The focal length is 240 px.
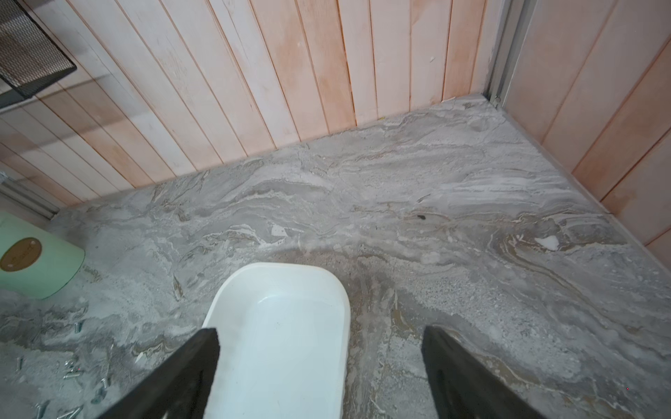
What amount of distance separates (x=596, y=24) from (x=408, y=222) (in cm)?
32.9

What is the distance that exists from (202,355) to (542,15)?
57.7 centimetres

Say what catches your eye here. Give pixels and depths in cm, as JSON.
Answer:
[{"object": "box", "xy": [283, 326], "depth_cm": 30.6}]

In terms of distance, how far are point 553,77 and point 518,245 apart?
0.273m

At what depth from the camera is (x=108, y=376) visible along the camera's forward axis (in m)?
0.334

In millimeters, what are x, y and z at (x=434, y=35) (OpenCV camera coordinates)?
(207, -291, 428)

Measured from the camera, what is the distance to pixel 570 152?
0.362 metres

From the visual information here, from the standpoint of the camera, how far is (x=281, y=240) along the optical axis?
1.295ft

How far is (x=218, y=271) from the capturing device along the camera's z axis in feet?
1.289

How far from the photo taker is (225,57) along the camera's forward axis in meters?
0.454

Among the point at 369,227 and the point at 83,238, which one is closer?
the point at 369,227

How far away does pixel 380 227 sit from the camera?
35.7 centimetres

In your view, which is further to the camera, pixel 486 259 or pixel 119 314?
pixel 119 314

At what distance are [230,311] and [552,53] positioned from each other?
0.587 meters

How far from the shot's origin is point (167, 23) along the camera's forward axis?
420 mm

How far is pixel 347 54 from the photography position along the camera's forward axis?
0.449 m

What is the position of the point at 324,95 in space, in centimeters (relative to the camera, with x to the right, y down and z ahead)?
(0.5, -22.0, 49.9)

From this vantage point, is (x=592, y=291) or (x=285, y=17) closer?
(x=592, y=291)
